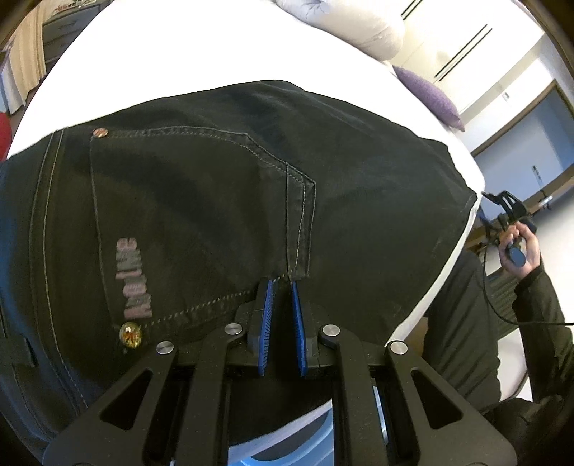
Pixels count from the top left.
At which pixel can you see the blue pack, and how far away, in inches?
blue pack not visible

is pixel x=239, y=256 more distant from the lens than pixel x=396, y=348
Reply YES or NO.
YES

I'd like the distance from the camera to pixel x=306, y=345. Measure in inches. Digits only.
2.9

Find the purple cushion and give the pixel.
x=430, y=96

